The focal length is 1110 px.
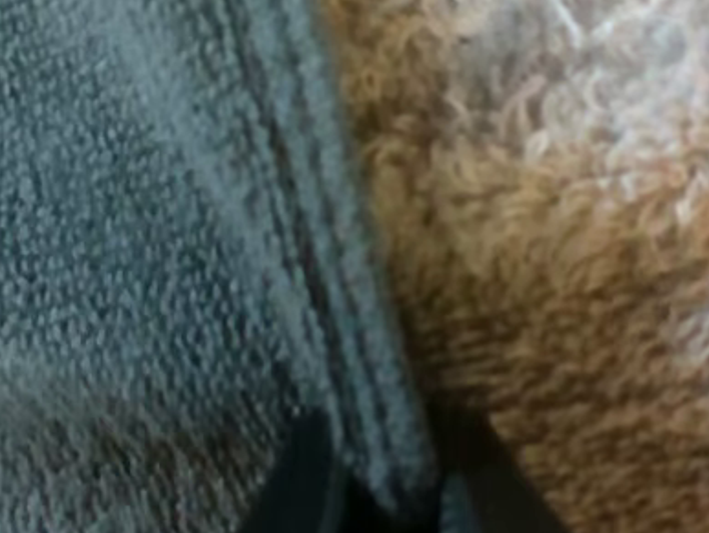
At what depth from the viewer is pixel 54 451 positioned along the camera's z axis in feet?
0.432

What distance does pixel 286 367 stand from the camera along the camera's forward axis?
11.7 centimetres

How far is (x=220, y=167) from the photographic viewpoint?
11.4cm

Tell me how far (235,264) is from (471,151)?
0.029 metres

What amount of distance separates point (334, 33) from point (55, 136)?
0.118 ft

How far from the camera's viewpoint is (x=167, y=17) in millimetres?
113

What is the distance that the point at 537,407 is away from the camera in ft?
0.351

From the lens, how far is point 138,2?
0.374ft

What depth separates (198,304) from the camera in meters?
0.121

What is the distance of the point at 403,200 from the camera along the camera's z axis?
107 millimetres

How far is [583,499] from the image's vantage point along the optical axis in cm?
10.7

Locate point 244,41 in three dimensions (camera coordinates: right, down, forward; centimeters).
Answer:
(-1.1, -2.2, 10.9)

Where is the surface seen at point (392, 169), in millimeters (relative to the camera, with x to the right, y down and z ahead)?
(4, -9, 107)

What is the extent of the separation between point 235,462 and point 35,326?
28 millimetres

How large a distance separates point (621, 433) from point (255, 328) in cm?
3.9

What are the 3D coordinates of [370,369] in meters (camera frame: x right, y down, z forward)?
(0.002, 0.010, 0.106)
